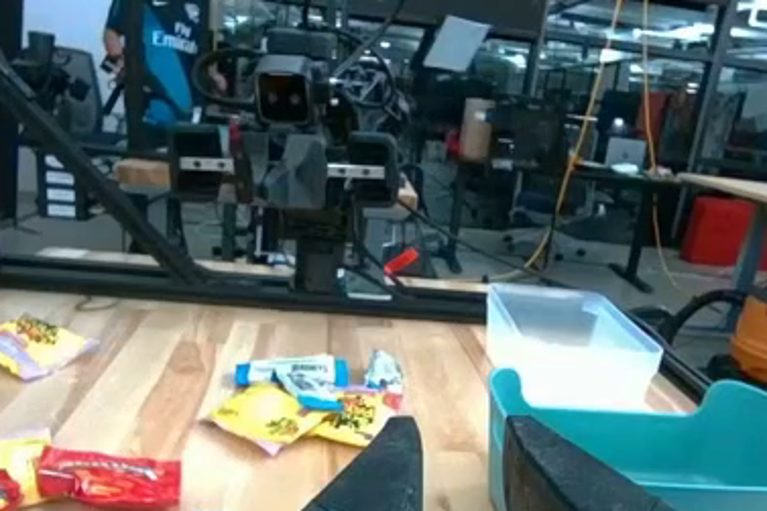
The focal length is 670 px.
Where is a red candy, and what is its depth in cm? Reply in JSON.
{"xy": [102, 479], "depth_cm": 37.3}
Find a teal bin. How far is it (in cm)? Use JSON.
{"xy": [739, 463], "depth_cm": 46.1}
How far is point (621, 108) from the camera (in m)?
4.64
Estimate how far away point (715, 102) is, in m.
4.64
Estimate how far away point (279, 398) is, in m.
0.49
